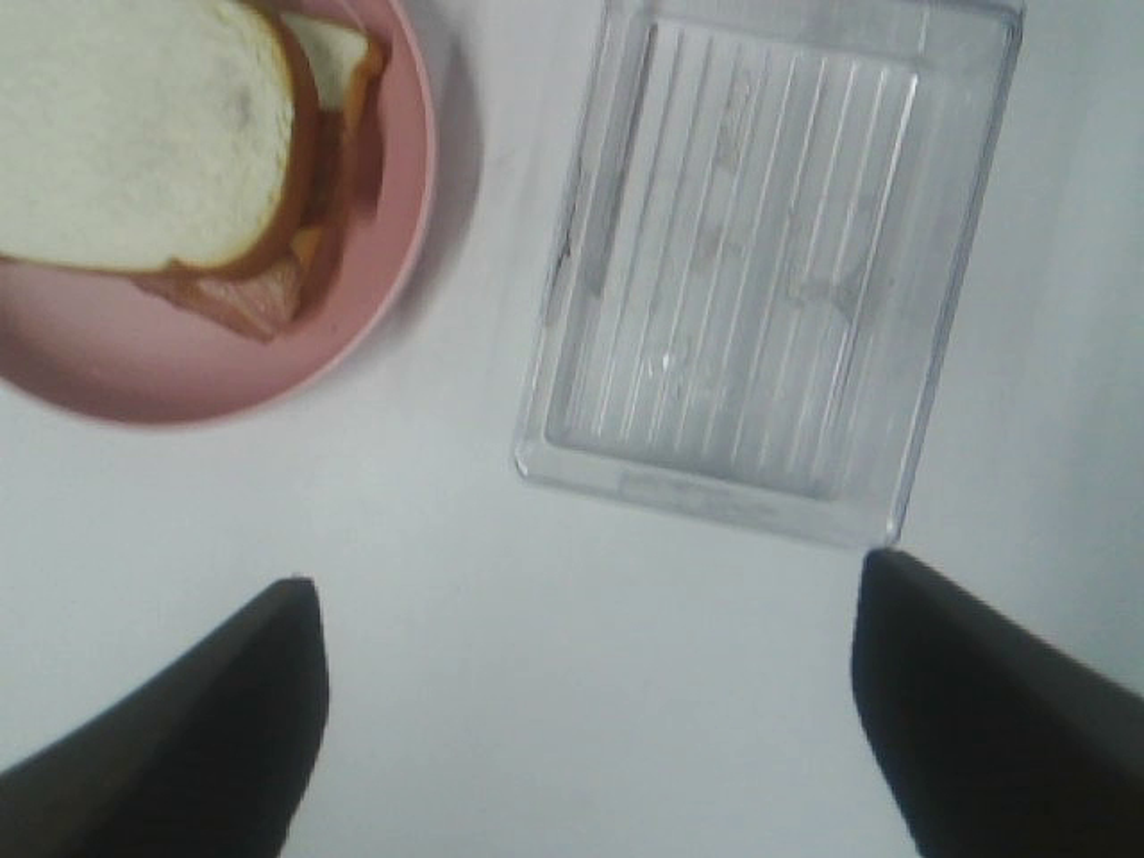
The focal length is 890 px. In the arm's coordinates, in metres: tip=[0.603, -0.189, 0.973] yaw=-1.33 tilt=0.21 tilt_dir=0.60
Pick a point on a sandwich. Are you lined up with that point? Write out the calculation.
Sandwich: at (181, 133)
Going straight down, the gripper lands at: (602, 378)
Offset right in the image ≈ -0.137 m
Offset up in the image ≈ 0.085 m
Image right, in the arm's axes = (cos(yaw), sin(yaw)) = (cos(-1.33), sin(-1.33)) = (0.238, -0.971)
Image up, in the arm's axes = (-sin(yaw), cos(yaw)) = (0.971, 0.238)
Move = offset right × image right + offset up × image up = -0.137 × (0.238, -0.971) + 0.085 × (0.971, 0.238) = (0.050, 0.153) m
Goal = tip + move = (0.603, -0.189) + (0.050, 0.153) = (0.653, -0.036) m
Distance to move = √(0.050² + 0.153²) = 0.161 m
Lined up (within 0.02 m)? 0.161 ≥ 0.02, so no
